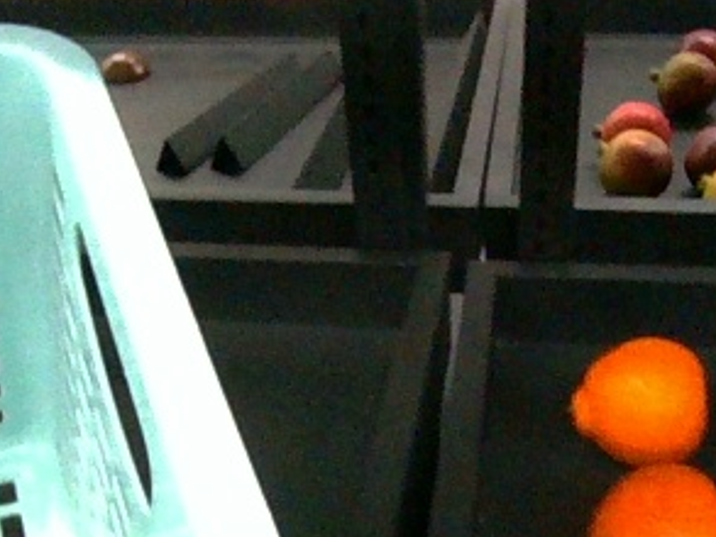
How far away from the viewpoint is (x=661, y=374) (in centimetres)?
67.5

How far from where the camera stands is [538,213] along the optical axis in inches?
31.50

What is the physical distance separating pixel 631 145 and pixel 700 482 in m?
0.48

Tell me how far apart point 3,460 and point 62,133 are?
179mm

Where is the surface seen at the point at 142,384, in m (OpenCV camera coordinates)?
(-0.054, 0.030, 0.249)

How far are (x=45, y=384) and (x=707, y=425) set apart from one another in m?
0.50

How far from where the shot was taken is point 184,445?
233 millimetres

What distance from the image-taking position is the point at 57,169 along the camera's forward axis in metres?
0.35

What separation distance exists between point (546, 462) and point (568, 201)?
0.738 ft

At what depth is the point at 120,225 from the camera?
0.946 feet

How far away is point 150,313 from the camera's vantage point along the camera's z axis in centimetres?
26.5

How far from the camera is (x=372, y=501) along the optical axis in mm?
490

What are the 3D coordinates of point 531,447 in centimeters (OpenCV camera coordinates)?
(12.7, 13.1, 69.6)

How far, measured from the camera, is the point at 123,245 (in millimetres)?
283

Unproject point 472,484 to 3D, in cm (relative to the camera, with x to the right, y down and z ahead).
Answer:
(6.9, 13.1, 57.6)

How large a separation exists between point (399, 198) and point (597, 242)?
0.18 m

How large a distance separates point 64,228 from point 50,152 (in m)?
0.04

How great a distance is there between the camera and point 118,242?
0.930 ft
